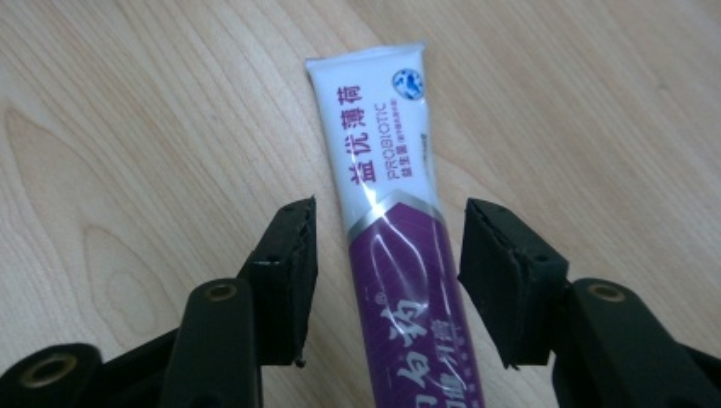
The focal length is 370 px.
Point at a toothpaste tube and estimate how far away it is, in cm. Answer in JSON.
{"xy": [366, 80], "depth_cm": 13.1}
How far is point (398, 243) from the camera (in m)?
0.113
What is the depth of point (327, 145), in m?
0.131
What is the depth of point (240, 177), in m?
0.137
